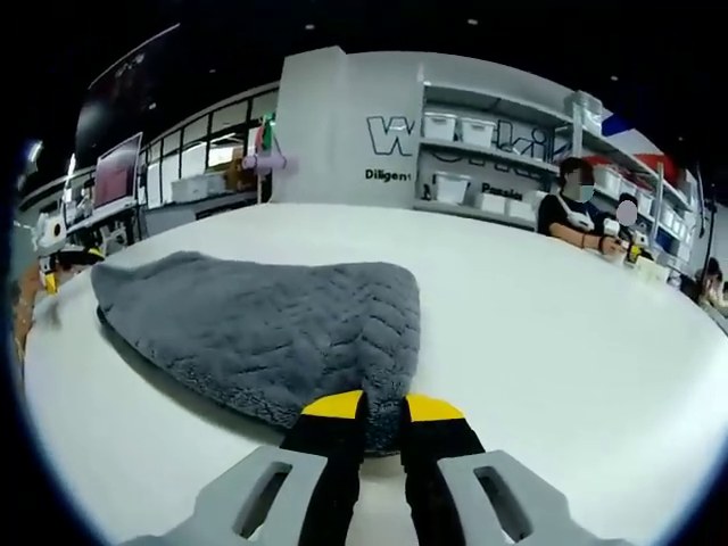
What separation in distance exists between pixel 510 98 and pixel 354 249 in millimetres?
2205

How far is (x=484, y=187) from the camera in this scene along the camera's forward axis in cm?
229.5

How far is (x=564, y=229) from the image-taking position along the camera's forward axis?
0.83 metres

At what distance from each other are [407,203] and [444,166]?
0.58m

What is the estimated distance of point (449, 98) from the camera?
173.7cm

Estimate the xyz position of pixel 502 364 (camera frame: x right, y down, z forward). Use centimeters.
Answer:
(9.6, 6.3, 16.3)

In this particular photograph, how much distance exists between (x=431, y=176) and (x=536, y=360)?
254.6 cm

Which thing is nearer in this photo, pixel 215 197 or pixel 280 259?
pixel 280 259

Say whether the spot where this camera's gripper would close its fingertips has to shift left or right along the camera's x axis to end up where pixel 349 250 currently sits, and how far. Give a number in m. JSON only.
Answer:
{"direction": "left", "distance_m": 0.059}

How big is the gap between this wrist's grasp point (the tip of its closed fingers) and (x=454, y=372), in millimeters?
52

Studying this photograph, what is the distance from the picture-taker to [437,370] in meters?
0.16

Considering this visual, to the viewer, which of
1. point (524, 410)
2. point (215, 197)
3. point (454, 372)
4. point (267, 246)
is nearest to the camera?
point (524, 410)

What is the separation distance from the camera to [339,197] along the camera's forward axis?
2611mm

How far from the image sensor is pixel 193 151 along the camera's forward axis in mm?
3217

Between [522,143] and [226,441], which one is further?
[522,143]

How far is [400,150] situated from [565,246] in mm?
2131

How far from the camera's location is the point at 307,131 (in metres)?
2.26

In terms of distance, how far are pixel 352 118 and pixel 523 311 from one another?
2.77 meters

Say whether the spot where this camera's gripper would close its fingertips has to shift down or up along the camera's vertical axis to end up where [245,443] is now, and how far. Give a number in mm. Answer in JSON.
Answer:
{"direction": "down", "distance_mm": 29}

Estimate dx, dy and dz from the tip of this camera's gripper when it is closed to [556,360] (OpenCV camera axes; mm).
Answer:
(147, 12, 36)

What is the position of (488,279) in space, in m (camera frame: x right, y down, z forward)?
(0.159, -0.007, 0.324)

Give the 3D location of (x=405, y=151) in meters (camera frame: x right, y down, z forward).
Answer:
(0.293, -1.436, 2.319)

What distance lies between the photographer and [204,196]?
5.850 feet

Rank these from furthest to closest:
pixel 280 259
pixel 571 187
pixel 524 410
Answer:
pixel 571 187
pixel 280 259
pixel 524 410

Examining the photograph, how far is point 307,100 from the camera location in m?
2.09

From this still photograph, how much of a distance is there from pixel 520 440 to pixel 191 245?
0.61 meters

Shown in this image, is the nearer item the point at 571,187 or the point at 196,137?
the point at 571,187
